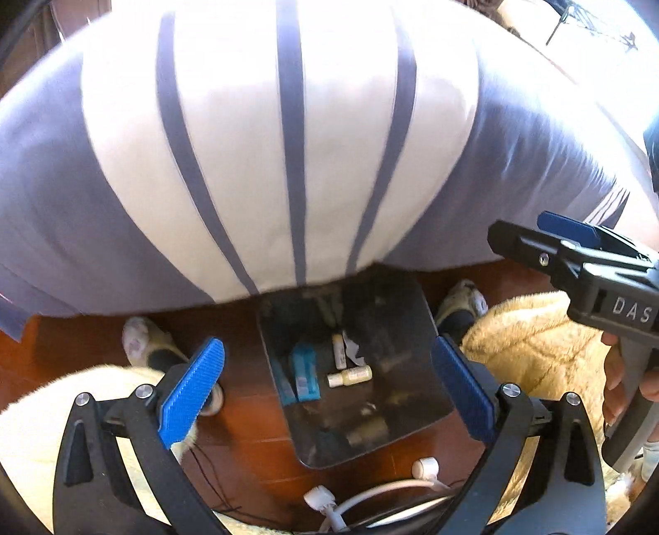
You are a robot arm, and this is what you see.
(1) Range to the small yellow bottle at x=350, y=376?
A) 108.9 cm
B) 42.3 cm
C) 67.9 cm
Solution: B) 42.3 cm
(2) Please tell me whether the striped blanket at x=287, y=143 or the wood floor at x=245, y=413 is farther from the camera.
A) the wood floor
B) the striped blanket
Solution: A) the wood floor
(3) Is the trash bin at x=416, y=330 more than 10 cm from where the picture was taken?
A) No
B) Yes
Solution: B) Yes
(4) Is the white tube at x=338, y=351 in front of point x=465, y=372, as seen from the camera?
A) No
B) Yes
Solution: A) No
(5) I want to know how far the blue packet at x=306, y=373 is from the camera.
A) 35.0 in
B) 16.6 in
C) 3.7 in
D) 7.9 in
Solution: B) 16.6 in
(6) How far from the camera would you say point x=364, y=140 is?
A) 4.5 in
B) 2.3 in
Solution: A) 4.5 in
